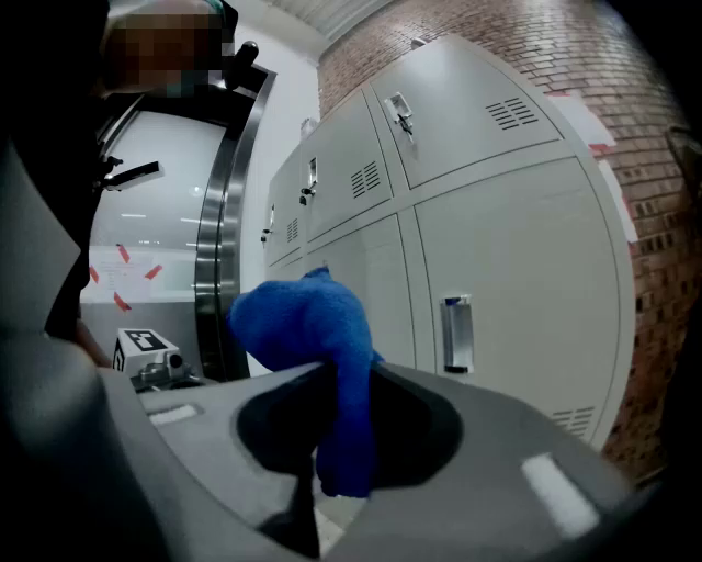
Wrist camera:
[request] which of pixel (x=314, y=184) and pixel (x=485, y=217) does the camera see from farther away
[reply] pixel (x=314, y=184)
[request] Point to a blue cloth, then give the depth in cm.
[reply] (x=302, y=319), 10 cm
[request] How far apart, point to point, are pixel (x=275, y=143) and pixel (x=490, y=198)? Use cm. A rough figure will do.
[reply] 107
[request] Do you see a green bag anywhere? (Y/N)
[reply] N.
